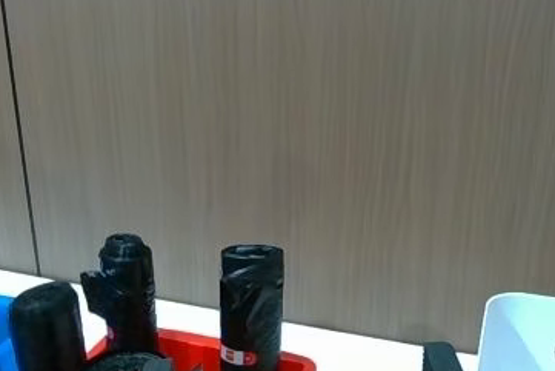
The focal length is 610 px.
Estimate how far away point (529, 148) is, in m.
0.527
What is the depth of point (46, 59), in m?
0.650
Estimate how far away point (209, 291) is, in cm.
67.5
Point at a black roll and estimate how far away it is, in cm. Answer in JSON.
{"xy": [252, 271], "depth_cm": 41.9}
